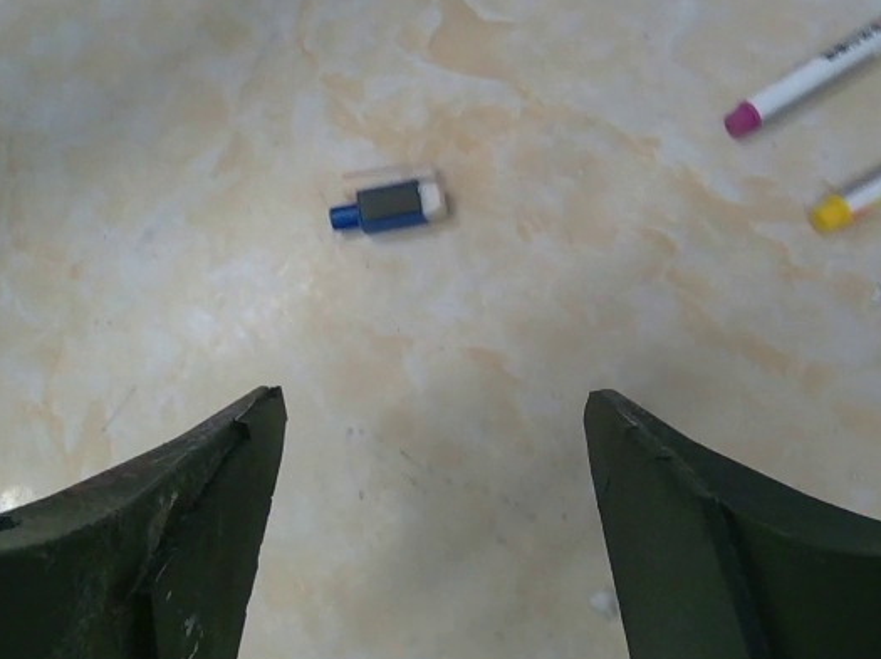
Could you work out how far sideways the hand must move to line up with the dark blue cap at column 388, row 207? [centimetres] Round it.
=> 2 centimetres left.
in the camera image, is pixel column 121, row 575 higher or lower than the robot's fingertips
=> Lower.
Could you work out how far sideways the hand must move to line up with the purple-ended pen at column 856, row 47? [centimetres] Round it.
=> 14 centimetres right.
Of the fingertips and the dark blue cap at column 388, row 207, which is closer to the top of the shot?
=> The dark blue cap at column 388, row 207.
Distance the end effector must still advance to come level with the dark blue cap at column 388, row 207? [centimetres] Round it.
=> 9 centimetres.
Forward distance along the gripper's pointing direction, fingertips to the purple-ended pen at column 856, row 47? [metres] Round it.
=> 0.12 metres.
